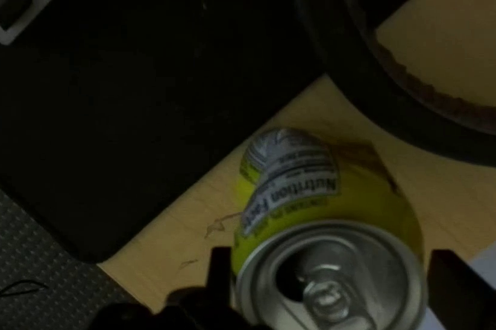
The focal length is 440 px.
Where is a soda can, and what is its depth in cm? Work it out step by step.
Position in the image: (331, 253)
Endpoints: (233, 241), (423, 256)
Size in the image = sqrt((423 - 233)^2 + (256 - 241)^2) = 191 px
Physical size ≈ 6.1 cm
Distance from the camera = focal length * physical size / size in the image = 440 * 6.1 / 191 = 14.1 cm
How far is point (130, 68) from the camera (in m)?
0.220
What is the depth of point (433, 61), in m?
0.215
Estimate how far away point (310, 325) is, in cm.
14.2
